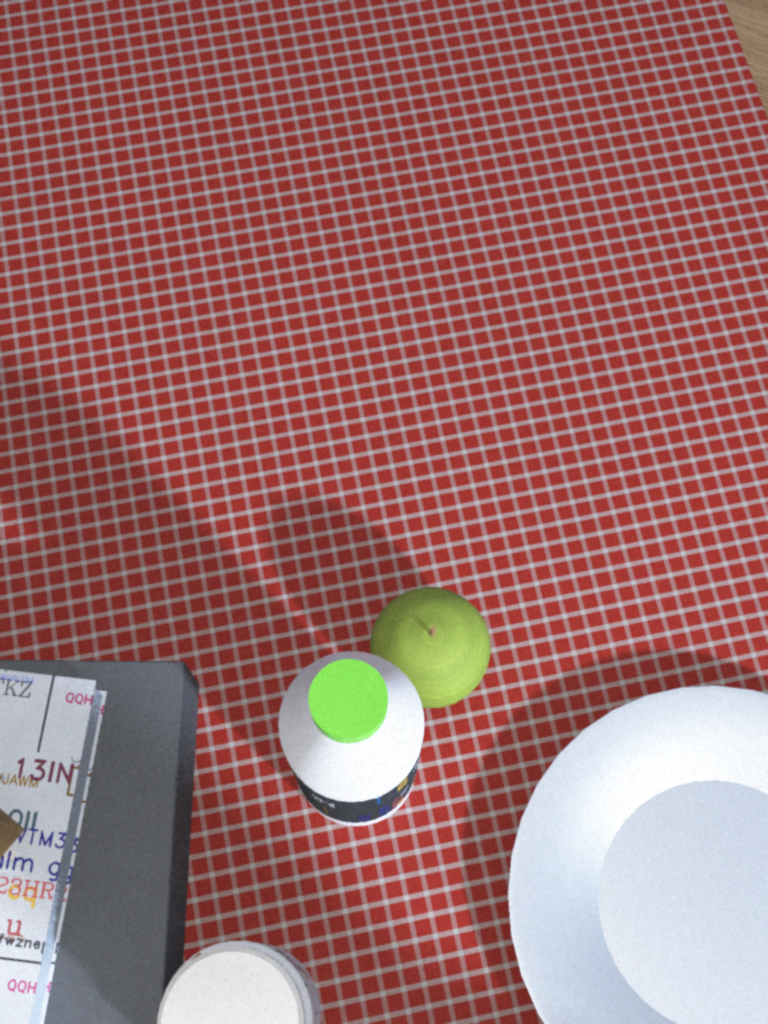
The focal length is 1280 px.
Depth of the bottle at column 352, row 736 from the viewer? Use inches. Roughly 18.8 in.
Measure the spot at pixel column 433, row 651 to the bottle at column 352, row 736, straight line. Use inches. Roughly 5.3 in.
The spot at pixel column 455, row 679 is how far from the camera? Use inches. Roughly 24.0 in.
If you stretched a string from the spot at pixel column 394, row 649 straight to the spot at pixel column 119, row 1020, how long would it be? Use inches. Roughly 8.0 in.
Quick sanity check: the spot at pixel column 750, row 506 more than 40 in out from the camera? True or false? False.
Depth estimate for the spot at pixel column 119, row 1020, please. Use inches. Roughly 21.7 in.
The spot at pixel column 750, row 506 and the spot at pixel column 455, row 679: distance? Use inches. Roughly 7.8 in.
